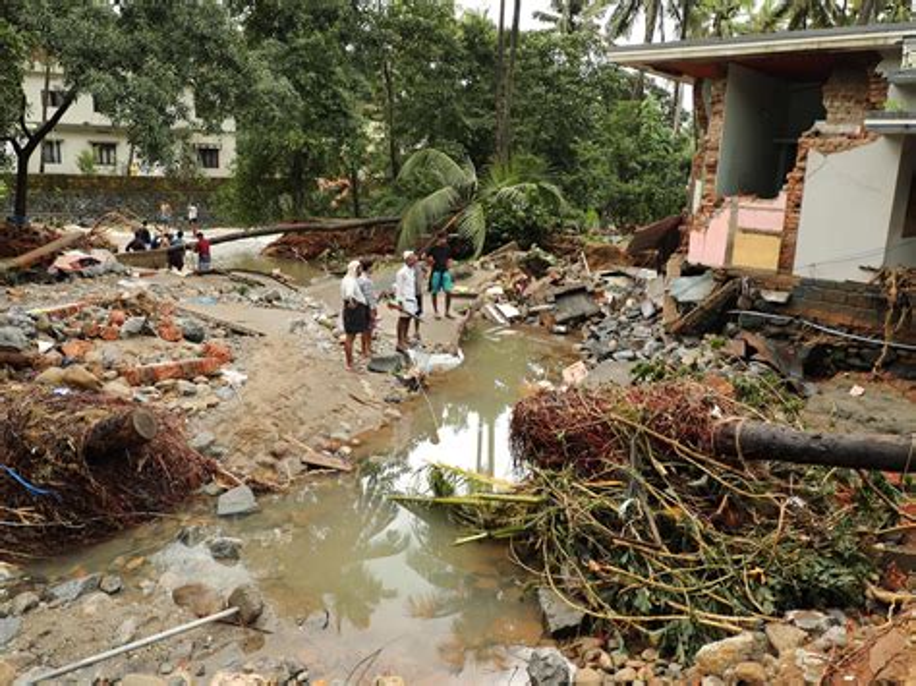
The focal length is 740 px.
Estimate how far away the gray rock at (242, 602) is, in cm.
503.5
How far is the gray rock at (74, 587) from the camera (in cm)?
528.1
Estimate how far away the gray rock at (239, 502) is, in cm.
668.8
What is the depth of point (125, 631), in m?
4.859
